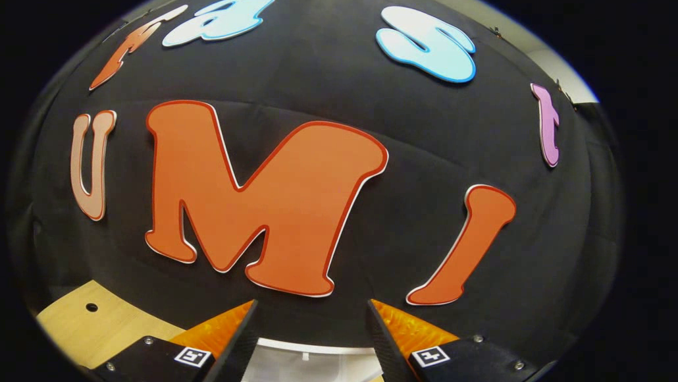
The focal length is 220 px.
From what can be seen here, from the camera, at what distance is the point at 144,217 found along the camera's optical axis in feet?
0.769

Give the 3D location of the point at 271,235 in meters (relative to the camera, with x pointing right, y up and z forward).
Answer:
(-0.087, -0.064, 0.257)

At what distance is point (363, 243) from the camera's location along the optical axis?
282 mm

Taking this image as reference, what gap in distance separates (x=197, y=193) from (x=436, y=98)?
1.180 ft

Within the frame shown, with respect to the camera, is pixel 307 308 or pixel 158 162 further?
pixel 307 308

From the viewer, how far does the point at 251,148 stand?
0.774 ft

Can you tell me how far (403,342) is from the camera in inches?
3.02

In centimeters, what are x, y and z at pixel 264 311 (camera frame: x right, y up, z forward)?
(-12.6, -23.7, 29.7)

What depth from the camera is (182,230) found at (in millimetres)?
243

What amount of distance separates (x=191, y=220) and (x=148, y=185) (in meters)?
0.104

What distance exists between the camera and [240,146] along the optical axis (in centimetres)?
23.4

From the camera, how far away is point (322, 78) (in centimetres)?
23.4

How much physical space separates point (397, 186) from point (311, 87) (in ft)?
0.583

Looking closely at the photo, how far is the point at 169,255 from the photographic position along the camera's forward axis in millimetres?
251

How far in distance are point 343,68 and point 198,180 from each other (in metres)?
0.251

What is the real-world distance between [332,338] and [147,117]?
56.8 centimetres

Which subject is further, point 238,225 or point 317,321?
point 317,321

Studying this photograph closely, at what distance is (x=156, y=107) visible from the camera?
19.9 centimetres

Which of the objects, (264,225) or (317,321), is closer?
(264,225)

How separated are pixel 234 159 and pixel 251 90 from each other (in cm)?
10.4

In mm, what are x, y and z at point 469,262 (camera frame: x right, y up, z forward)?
(250, -139, 321)
